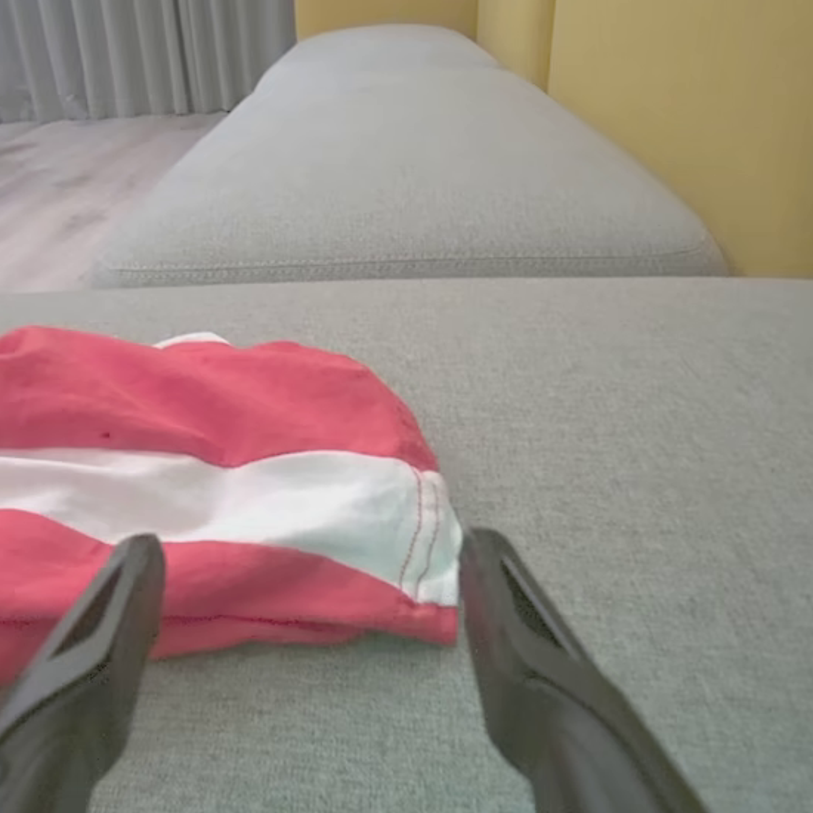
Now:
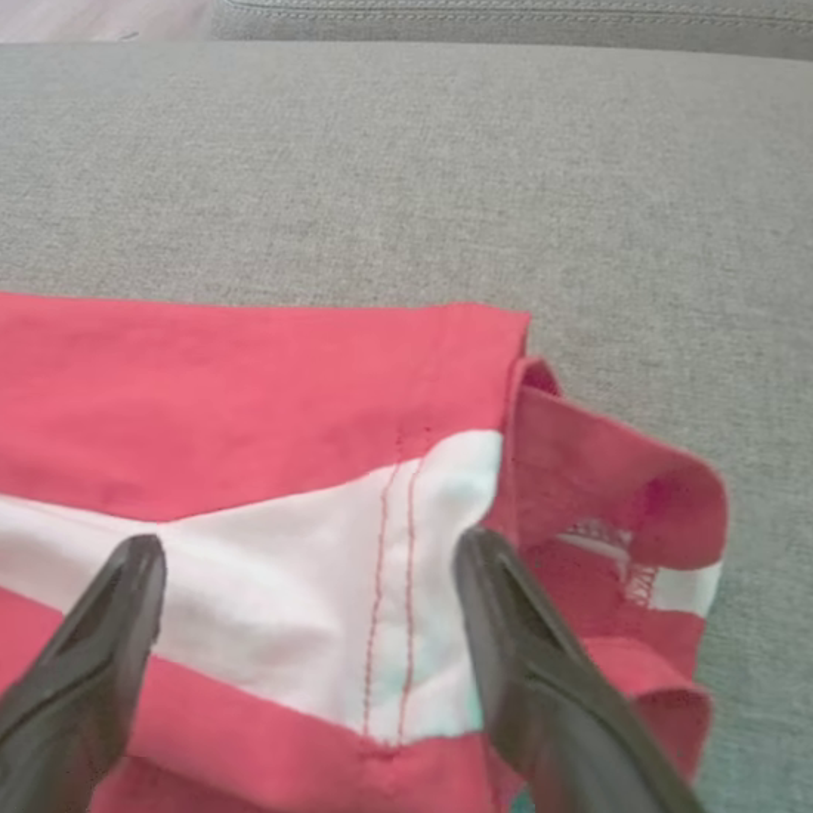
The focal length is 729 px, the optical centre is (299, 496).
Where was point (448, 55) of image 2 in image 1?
[267, 286]
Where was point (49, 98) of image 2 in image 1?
out of view
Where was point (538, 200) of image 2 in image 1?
hidden
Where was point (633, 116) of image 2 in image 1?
[398, 312]
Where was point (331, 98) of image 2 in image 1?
[177, 314]
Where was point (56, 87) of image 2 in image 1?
out of view
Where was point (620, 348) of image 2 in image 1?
hidden
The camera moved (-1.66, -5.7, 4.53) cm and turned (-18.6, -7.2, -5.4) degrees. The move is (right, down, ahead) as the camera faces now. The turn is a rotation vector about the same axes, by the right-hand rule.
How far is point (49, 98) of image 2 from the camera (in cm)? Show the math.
Same point in image 1: out of view, so can't triangulate
Depth by eye ≈ 31.2 cm
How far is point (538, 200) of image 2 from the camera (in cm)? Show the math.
Same point in image 1: hidden, so can't triangulate
Depth by eye ≈ 23.3 cm
